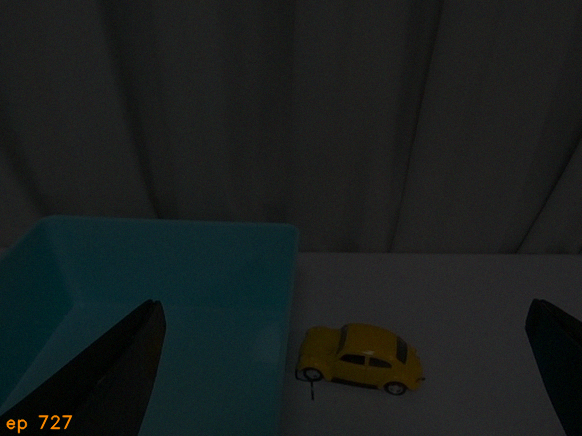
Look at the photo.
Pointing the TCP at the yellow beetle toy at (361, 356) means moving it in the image down.
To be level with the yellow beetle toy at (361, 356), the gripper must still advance 0.18 m.
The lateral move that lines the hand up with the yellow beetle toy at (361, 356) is 0.04 m right.
